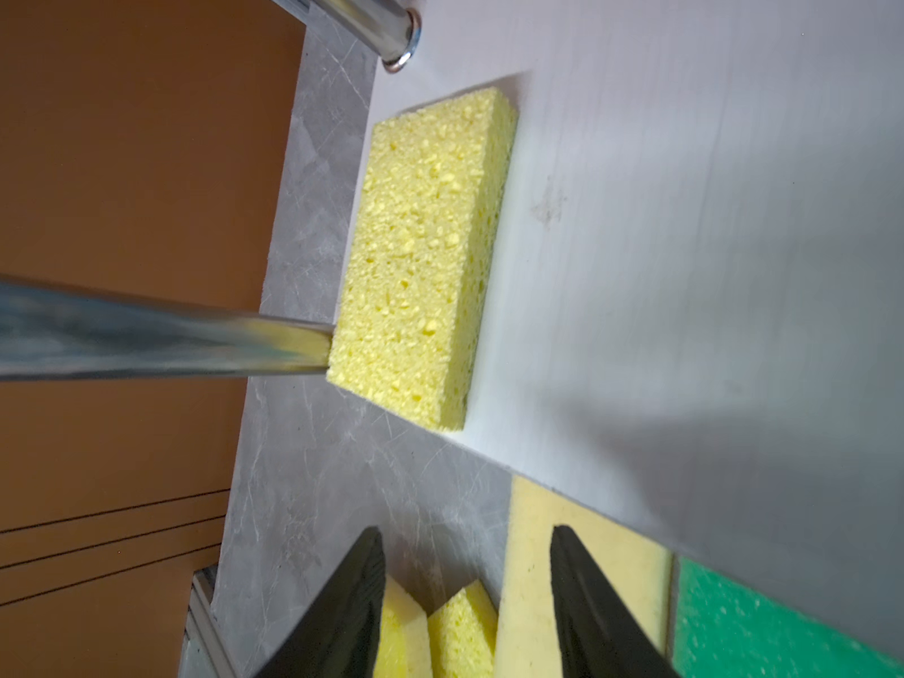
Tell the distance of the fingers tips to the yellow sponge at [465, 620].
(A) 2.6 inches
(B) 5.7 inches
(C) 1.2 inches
B
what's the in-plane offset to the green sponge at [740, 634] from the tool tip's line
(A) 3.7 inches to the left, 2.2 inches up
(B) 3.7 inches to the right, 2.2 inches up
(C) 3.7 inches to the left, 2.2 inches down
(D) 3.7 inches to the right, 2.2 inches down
D
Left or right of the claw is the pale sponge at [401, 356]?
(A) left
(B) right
A
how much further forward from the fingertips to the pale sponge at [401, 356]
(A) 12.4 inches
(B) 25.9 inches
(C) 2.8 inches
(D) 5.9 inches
C
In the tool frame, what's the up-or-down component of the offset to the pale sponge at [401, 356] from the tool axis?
0.4 inches up
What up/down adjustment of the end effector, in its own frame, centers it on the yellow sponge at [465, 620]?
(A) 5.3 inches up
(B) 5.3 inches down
B
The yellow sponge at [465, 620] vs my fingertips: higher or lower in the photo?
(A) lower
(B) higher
A
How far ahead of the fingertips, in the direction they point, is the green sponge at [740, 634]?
0.3 inches
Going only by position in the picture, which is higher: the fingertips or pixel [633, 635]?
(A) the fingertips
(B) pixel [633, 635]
A
